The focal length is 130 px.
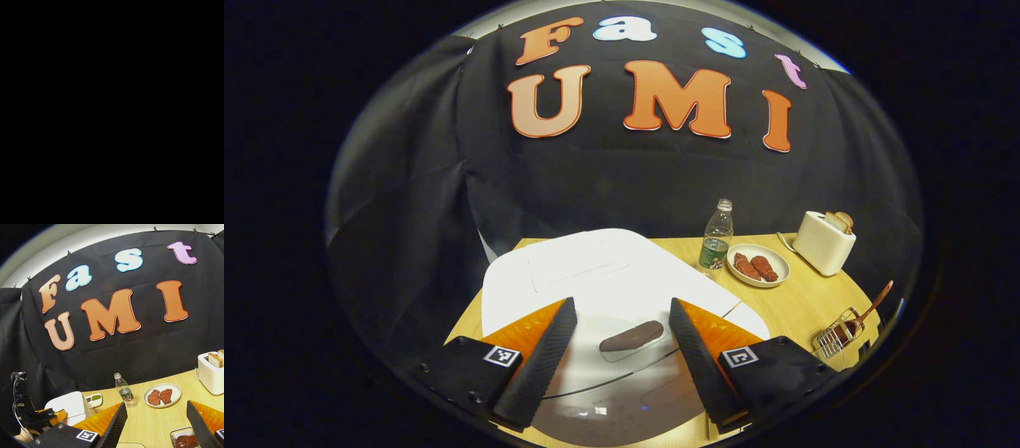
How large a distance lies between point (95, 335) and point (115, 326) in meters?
0.163

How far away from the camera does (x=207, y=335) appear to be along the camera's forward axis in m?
0.646

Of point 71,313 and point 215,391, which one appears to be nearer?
point 215,391

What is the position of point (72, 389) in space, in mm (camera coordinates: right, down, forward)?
(-427, 554, 1086)

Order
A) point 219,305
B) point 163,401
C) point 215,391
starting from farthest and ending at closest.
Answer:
point 219,305, point 163,401, point 215,391

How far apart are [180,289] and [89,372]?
935mm

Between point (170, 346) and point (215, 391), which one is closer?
point (215, 391)

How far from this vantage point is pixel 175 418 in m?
0.338

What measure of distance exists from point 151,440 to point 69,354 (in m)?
0.873

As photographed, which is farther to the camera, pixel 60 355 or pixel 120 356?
pixel 60 355

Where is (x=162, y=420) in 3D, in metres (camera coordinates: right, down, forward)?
(0.168, 0.381, 0.359)

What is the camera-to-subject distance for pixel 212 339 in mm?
637

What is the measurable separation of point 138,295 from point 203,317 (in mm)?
454

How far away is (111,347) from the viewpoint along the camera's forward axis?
2.769ft

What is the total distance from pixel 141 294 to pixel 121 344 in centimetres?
38.6

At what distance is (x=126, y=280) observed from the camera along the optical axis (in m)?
0.750

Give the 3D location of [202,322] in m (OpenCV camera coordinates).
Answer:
(0.564, -0.118, 0.647)

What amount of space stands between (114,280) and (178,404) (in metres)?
0.887

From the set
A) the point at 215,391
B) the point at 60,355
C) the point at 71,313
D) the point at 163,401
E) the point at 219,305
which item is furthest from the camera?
the point at 60,355

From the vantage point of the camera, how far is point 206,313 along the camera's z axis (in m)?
0.629

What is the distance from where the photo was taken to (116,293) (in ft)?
2.533

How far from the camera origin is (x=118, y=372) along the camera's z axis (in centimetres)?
86.5

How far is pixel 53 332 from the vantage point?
0.983 metres
